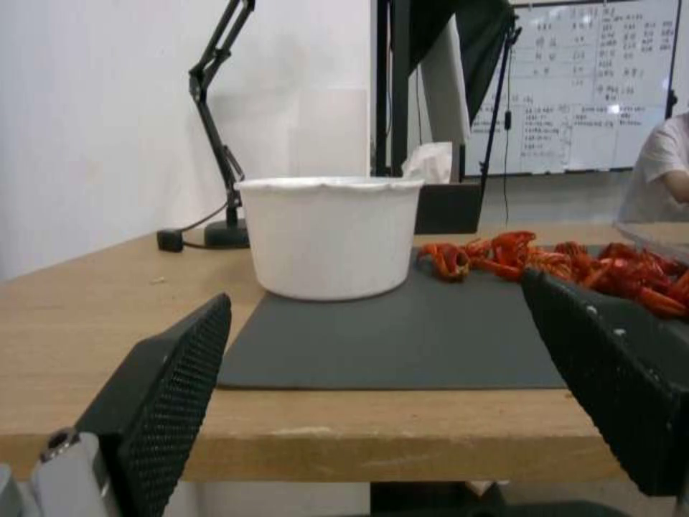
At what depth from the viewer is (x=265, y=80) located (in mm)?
764

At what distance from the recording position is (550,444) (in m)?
0.172

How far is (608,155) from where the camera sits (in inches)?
96.94

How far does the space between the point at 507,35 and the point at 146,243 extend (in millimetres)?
1429

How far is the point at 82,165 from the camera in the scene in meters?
0.776

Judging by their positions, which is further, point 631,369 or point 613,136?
point 613,136

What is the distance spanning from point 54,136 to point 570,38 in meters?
2.835

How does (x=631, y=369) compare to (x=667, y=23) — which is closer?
(x=631, y=369)

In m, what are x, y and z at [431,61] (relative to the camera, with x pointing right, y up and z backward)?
(0.359, 0.618, -1.423)

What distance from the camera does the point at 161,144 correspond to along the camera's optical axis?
2.527ft

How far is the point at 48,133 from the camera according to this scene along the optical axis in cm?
76.6

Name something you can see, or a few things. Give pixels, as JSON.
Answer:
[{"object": "shells", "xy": [546, 261]}]

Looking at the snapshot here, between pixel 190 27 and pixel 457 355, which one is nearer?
pixel 457 355

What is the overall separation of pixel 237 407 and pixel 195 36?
0.731 m

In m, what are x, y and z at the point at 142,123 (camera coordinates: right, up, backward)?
(-0.445, 0.230, -0.763)

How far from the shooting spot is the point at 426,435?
174 millimetres

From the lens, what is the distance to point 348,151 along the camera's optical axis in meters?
0.753
